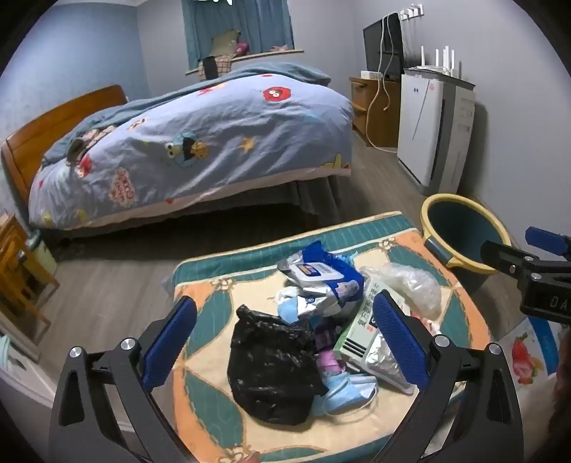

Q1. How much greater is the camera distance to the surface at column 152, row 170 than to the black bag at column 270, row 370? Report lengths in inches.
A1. 16.2

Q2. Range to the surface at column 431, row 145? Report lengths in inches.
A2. 29.7

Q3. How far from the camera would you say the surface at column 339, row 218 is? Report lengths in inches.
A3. 30.3

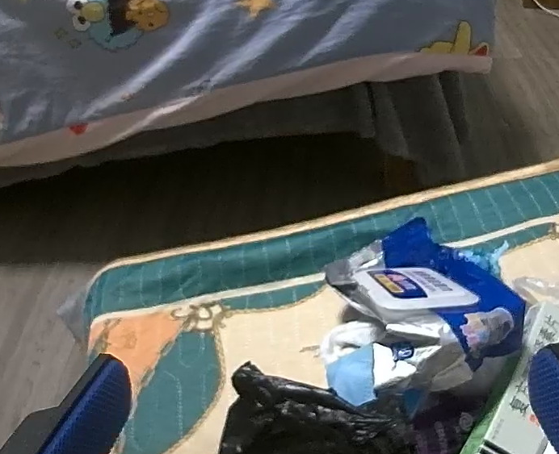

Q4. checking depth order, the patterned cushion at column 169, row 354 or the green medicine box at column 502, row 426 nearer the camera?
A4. green medicine box

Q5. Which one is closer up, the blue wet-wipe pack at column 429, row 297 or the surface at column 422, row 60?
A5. blue wet-wipe pack at column 429, row 297

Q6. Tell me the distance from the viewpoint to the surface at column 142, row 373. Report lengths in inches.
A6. 14.4

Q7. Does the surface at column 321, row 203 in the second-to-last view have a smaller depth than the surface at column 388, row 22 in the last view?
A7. no

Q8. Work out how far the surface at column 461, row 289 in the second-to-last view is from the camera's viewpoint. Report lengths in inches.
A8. 11.7

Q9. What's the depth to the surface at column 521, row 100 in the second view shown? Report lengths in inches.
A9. 36.9

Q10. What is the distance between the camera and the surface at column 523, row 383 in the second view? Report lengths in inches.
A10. 10.2

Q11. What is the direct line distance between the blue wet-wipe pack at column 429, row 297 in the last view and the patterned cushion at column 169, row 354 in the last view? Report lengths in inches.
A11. 8.2

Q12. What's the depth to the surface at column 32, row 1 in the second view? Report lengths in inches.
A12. 24.2

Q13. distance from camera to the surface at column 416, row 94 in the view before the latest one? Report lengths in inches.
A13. 29.0

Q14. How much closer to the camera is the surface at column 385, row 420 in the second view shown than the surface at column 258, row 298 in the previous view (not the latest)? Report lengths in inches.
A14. 5.8

